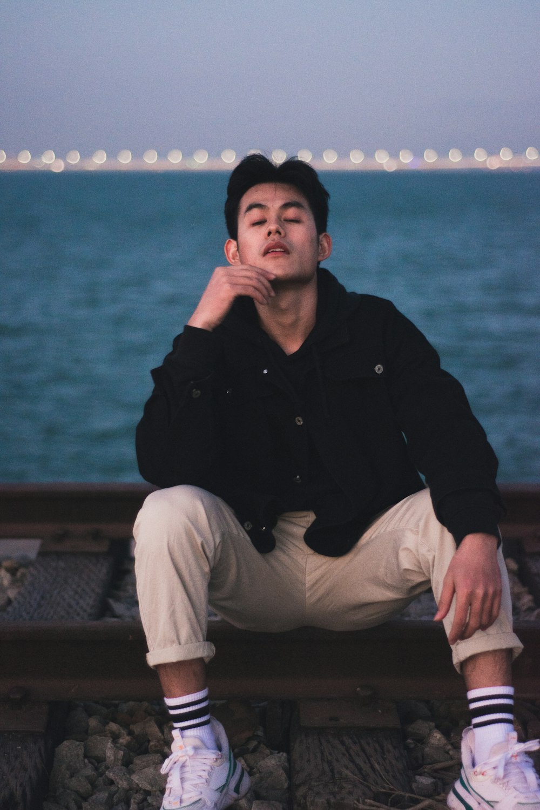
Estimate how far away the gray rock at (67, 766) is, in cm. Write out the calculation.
Opposite edges: (65, 741), (55, 792)
Physical size ≈ 16.3 cm
Size in the image = √((65 − 55)² + (792 − 741)²) = 52 px
Focal length ≈ 860 px
Distance from the camera = focal length × physical size ÷ size in the image = 860 × 16.3 ÷ 52 = 269.6 cm
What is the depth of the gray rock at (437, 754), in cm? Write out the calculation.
Opposite edges: (422, 757), (449, 754)
Physical size ≈ 8.5 cm
Size in the image = √((449 − 422)² + (757 − 754)²) = 27 px
Distance from the camera = focal length × physical size ÷ size in the image = 860 × 8.5 ÷ 27 = 270.7 cm
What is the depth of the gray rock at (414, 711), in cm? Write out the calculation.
Opposite edges: (398, 712), (430, 712)
Physical size ≈ 11.0 cm
Size in the image = 430 − 398 = 32 px
Distance from the camera = focal length × physical size ÷ size in the image = 860 × 11.0 ÷ 32 = 295.6 cm
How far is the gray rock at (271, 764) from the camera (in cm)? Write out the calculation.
Opposite edges: (255, 767), (288, 764)
Physical size ≈ 10.3 cm
Size in the image = √((288 − 255)² + (767 − 764)²) = 33 px
Distance from the camera = focal length × physical size ÷ size in the image = 860 × 10.3 ÷ 33 = 268.4 cm
